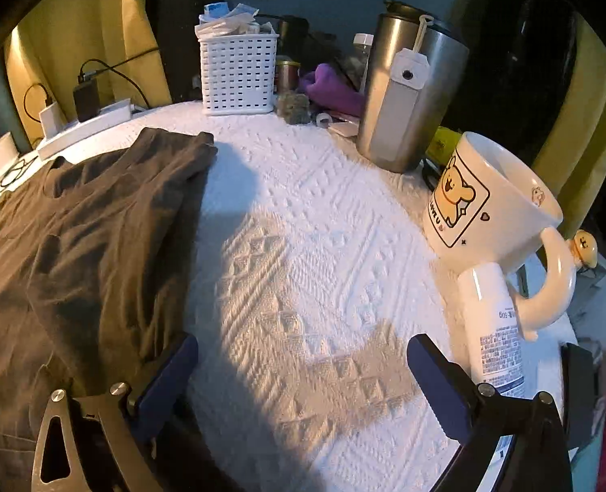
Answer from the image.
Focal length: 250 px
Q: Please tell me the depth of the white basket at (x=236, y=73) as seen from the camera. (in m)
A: Around 0.249 m.
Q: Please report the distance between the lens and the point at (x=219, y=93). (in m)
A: 0.266 m from the camera.
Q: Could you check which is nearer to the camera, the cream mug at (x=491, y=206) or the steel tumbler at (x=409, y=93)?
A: The cream mug is closest.
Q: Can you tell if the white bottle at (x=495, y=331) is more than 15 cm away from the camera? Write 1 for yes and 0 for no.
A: 0
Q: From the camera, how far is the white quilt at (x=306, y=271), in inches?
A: Estimated at 5.7 in.
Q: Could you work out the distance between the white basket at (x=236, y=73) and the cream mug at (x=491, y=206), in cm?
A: Roughly 30.2 cm in a straight line.
